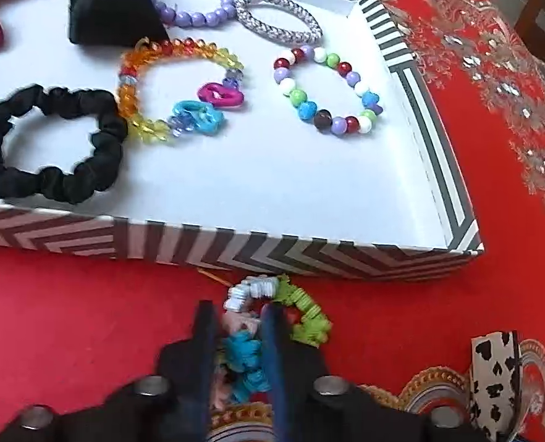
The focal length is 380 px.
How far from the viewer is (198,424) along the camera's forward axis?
0.070m

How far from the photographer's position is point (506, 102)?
334mm

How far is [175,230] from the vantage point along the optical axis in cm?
10.8

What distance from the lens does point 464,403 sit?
0.157 metres

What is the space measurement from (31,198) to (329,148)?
144 mm

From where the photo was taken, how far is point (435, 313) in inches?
6.88

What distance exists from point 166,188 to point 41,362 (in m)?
0.085

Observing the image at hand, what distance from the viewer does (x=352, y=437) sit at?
0.065 meters

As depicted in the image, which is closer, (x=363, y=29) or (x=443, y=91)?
(x=363, y=29)

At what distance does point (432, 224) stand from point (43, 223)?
17.1cm

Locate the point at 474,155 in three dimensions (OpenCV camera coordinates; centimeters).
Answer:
(15.2, -4.8, 25.4)

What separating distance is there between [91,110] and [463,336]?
0.211 meters

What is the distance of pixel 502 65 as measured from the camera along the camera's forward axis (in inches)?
15.13

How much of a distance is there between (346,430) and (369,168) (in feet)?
0.509

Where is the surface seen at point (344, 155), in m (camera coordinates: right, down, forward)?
(0.038, -0.034, 0.198)

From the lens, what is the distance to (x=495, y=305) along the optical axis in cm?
19.3

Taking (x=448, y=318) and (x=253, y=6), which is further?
(x=253, y=6)

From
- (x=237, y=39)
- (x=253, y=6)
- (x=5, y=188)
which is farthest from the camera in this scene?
(x=253, y=6)

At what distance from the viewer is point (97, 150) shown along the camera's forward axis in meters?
0.140

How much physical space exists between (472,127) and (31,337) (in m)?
0.318

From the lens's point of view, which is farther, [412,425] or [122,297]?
[122,297]

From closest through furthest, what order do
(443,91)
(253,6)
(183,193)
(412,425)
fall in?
(412,425)
(183,193)
(253,6)
(443,91)

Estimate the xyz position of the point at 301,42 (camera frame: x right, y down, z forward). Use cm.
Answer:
(2.1, -11.6, 23.0)
